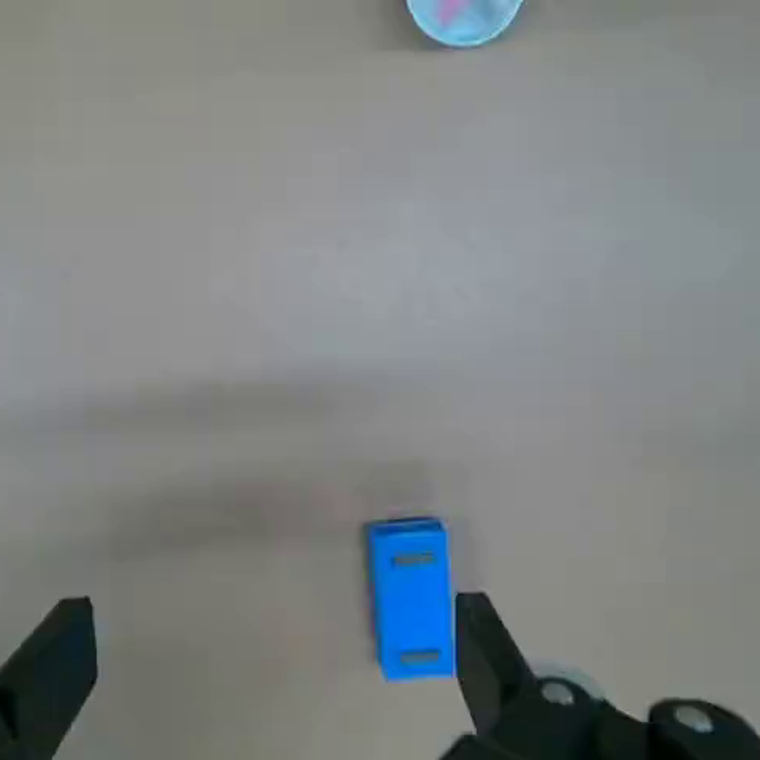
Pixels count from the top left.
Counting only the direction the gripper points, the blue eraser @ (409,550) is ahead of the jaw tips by 267mm.
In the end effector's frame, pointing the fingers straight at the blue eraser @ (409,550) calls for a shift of 75mm right and 95mm down.
